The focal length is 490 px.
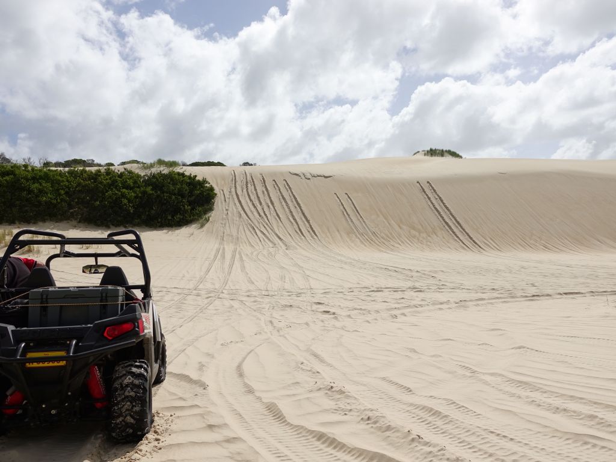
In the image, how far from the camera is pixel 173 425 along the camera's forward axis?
3.79 meters

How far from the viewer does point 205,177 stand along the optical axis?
29.1m

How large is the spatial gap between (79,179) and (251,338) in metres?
20.8

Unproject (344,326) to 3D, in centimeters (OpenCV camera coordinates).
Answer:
(54, 143, 729)

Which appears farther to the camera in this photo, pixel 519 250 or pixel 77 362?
pixel 519 250

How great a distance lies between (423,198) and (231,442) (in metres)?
25.2

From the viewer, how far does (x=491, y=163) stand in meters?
37.7

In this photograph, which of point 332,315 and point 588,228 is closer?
point 332,315

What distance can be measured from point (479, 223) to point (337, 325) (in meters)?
19.4

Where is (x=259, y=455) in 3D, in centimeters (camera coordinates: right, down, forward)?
(-32, 150, 329)

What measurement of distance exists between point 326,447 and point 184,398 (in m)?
1.59

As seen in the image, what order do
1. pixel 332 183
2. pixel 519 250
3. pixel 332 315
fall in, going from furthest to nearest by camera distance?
pixel 332 183, pixel 519 250, pixel 332 315

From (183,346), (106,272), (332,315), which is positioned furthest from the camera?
(332,315)

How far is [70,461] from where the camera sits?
10.4 ft

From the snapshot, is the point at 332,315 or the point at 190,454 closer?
the point at 190,454

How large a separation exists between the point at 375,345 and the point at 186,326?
302 cm

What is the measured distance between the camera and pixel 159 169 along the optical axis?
2853 cm

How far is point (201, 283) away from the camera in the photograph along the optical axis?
12328 millimetres

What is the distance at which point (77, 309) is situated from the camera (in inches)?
152

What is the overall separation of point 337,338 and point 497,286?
6.26 m

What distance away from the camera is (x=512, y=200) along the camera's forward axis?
2722cm

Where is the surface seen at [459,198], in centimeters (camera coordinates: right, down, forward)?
(850, -180, 2744)

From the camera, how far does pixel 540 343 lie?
18.7 ft
